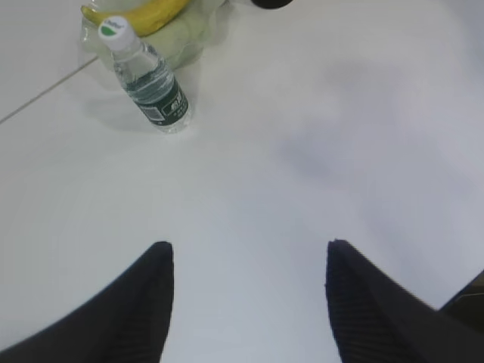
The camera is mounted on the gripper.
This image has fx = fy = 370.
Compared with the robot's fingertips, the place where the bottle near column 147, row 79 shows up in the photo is higher.
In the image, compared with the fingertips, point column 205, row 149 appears higher.
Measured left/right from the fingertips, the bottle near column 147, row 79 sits 4.4 in to the left.
